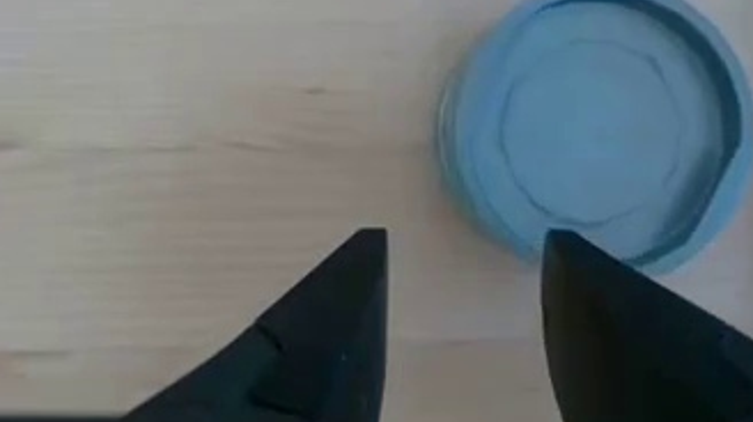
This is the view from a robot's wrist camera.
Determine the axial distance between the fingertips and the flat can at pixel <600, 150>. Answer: 0.056 m.
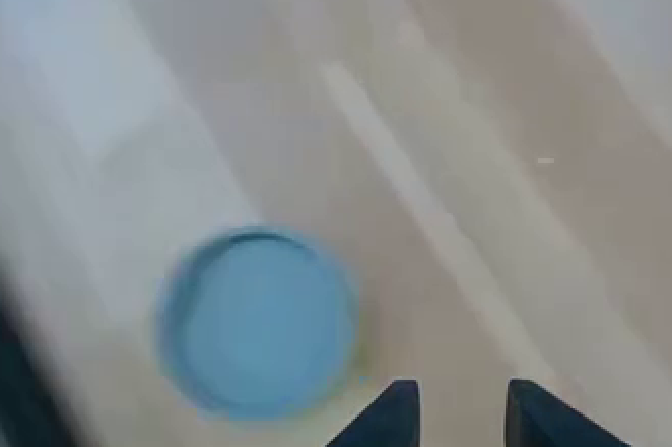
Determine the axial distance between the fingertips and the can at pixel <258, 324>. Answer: 0.103 m.
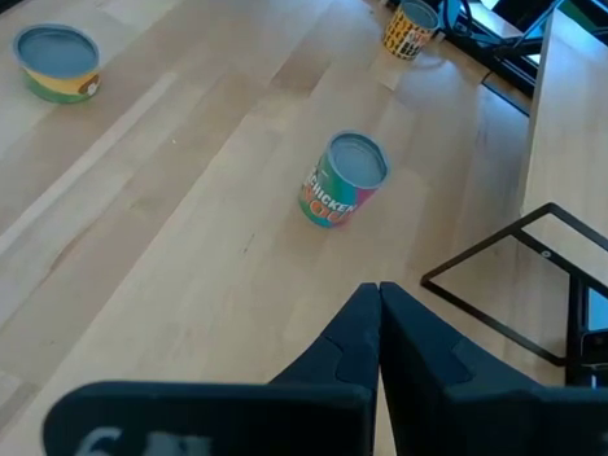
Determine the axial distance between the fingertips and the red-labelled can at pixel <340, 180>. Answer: 0.276 m.
